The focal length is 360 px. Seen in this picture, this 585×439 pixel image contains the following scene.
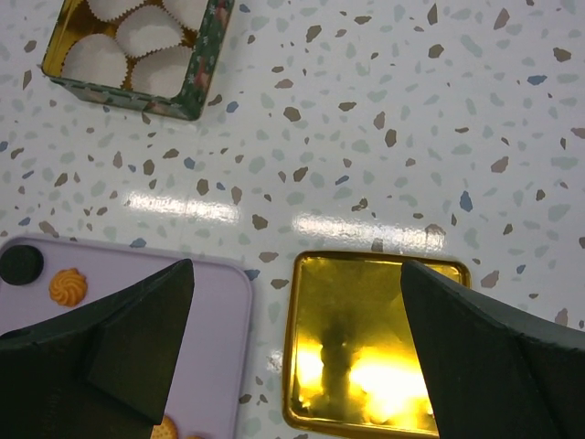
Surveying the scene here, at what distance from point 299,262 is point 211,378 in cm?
15.1

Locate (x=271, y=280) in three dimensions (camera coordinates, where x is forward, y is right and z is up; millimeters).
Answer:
(382, -30, -58)

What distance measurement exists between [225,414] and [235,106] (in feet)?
1.097

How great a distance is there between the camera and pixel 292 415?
1.163 feet

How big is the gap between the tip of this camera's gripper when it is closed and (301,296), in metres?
0.230

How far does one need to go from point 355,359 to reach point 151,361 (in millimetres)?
287

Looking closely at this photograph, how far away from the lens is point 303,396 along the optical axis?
359 mm

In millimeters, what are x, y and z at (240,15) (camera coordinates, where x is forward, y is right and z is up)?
(430, -71, 254)

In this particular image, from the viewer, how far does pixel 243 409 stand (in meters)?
0.366

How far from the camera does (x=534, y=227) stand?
0.360 m

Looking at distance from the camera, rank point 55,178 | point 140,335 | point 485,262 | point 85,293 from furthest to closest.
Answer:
point 55,178, point 85,293, point 485,262, point 140,335

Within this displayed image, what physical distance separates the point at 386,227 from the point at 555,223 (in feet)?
0.553

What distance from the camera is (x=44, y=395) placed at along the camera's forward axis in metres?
0.063

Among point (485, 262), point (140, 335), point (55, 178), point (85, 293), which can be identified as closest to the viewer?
point (140, 335)

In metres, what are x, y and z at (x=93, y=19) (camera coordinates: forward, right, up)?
(0.427, -0.248, 0.247)

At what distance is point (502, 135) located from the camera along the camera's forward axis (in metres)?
0.377

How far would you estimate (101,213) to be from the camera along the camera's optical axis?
0.414m

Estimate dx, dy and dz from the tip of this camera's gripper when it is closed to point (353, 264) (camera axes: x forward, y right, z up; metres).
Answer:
(0.222, 0.057, -0.023)

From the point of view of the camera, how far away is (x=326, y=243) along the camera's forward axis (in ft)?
1.250

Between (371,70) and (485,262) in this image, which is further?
(371,70)

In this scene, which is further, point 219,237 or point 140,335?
point 219,237

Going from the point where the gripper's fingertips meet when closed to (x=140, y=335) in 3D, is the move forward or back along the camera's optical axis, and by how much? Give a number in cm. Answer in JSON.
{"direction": "back", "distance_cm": 5.0}

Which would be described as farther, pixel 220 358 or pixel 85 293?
pixel 85 293

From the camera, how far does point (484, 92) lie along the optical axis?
1.262 ft

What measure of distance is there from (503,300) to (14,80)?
631mm

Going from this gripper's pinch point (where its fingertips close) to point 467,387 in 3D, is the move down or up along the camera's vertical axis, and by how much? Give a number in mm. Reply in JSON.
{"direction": "down", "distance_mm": 24}

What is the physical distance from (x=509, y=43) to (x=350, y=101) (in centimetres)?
18.4
